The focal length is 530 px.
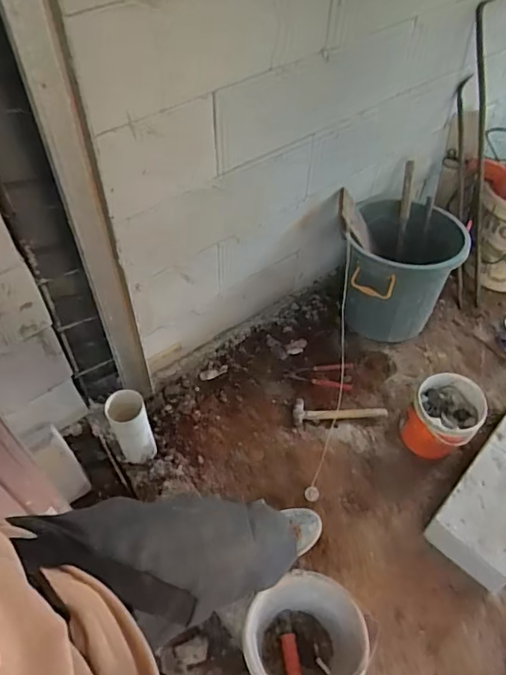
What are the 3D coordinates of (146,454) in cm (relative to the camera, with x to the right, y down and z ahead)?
(-29.0, 31.9, 142.5)

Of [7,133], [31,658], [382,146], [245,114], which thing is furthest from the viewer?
[382,146]

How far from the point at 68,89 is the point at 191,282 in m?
0.629

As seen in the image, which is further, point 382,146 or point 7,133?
point 382,146

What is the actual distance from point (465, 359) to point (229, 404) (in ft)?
2.521

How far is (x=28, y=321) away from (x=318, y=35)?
85.7 centimetres

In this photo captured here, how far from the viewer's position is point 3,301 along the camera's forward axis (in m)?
1.045

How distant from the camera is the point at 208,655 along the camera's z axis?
3.929 feet

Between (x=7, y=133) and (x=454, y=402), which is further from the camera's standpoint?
(x=454, y=402)

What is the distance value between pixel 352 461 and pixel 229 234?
702 millimetres

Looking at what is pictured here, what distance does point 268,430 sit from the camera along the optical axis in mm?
1528

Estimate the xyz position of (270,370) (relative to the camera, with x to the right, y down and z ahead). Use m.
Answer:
(0.057, 0.105, 1.683)

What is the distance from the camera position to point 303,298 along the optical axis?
5.969 ft

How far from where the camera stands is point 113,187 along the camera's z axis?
40.67 inches

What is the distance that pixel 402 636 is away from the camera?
4.021 feet

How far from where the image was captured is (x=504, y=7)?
138.3cm

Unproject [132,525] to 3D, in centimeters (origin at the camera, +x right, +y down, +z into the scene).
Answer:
(-12.8, 19.9, 55.7)

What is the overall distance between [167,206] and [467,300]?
116.5 centimetres

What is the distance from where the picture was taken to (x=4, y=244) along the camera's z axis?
3.167 ft

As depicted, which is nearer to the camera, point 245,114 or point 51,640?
point 51,640

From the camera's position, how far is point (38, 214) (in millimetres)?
1054

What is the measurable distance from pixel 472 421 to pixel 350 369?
39.3 cm

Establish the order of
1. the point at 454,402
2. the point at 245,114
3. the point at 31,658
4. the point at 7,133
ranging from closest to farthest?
the point at 31,658, the point at 7,133, the point at 245,114, the point at 454,402
